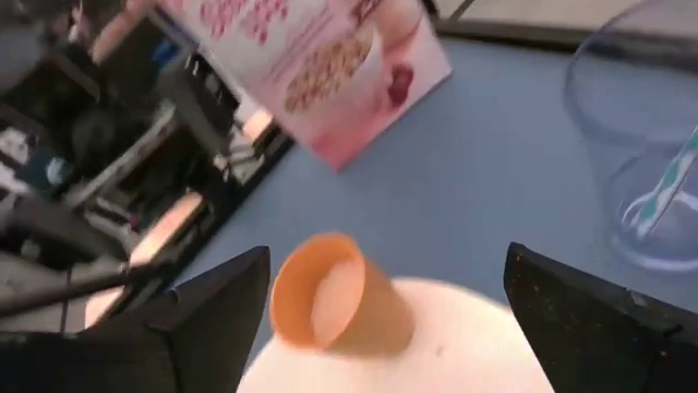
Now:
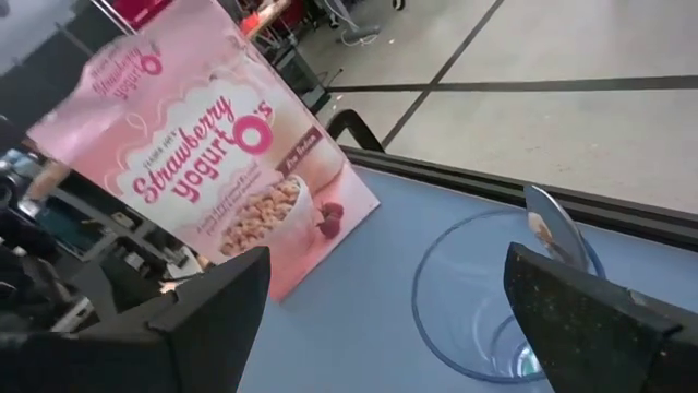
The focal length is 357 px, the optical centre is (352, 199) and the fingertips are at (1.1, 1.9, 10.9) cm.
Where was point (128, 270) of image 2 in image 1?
[206, 92]
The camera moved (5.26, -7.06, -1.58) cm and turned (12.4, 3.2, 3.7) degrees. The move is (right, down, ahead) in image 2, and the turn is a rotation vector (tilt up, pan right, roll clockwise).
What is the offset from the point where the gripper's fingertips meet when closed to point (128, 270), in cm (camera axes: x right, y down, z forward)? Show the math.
Same point in image 1: (206, 92)
Lens distortion: small
Without the rotation = (206, 92) rotated by (-12.4, -3.2, -3.7) degrees = (184, 181)
Shift in y = 181 - 270 = -89 px
Pixels from centre = 181 - 199 = -18 px
Depth = (focal length · move down - pixels from centre · move ahead) / shift = (357 · (-7.06) - (-18) · (-1.58)) / (-89) = (-2520.42 - 28.44) / (-89) = -2548.86 / (-89) = 28.6 cm
Right of the camera ≈ -18.2 cm
Down from the camera ≈ 5.7 cm
Offset = (right, down, depth) - fingertips = (-18.2, 5.7, 28.6) - (1.1, 1.9, 10.9) = (-19.3, 3.8, 17.7) cm
If I closed now, would that point be between the fingertips? no
